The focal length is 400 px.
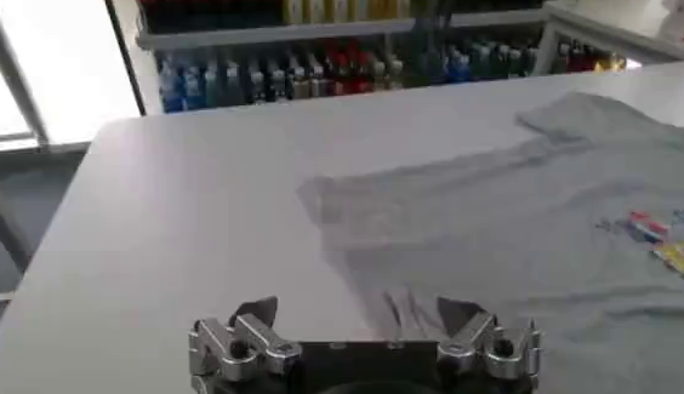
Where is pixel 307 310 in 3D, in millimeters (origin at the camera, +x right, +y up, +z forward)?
(-28, -93, 324)

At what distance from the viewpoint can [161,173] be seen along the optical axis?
48.6cm

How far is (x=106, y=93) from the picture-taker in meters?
1.806

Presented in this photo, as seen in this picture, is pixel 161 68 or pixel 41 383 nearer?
pixel 41 383

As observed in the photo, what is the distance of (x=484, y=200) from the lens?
44.5 cm

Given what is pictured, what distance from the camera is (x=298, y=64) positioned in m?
1.443

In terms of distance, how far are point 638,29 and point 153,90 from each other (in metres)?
1.527

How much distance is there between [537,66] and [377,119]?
3.530ft

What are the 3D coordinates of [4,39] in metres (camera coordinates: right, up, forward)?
(-1.356, 0.632, 1.588)

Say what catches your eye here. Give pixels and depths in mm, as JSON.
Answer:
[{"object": "shirt", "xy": [528, 223], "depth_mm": 412}]

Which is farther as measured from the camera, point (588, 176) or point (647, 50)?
point (647, 50)

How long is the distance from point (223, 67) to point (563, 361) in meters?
1.371

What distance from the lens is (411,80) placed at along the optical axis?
1.501 metres

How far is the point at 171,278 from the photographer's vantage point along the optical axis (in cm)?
35.0

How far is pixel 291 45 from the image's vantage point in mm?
1523

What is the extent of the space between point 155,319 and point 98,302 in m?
0.057

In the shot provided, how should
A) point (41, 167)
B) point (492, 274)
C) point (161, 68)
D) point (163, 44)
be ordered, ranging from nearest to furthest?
1. point (492, 274)
2. point (163, 44)
3. point (161, 68)
4. point (41, 167)

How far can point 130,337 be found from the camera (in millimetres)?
301
